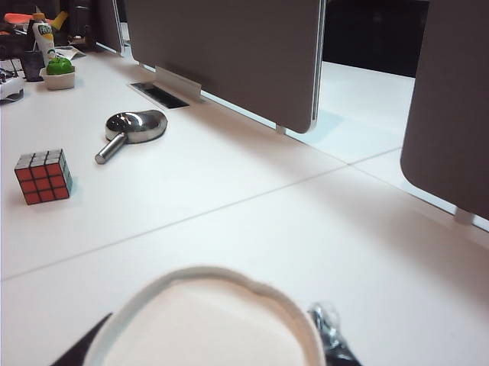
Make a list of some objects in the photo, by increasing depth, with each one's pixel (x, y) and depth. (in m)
- gray desk divider panel: [445, 152], 0.438 m
- rubik's cube: [43, 176], 0.500 m
- metal scoop: [121, 128], 0.714 m
- gray desk divider panel: [261, 57], 0.719 m
- white game controller: [11, 88], 0.989 m
- beige bowl: [63, 81], 1.148 m
- green bell pepper: [58, 65], 1.177 m
- black cup: [32, 62], 1.246 m
- white bottle: [43, 35], 1.288 m
- gray desk divider panel: [108, 30], 1.803 m

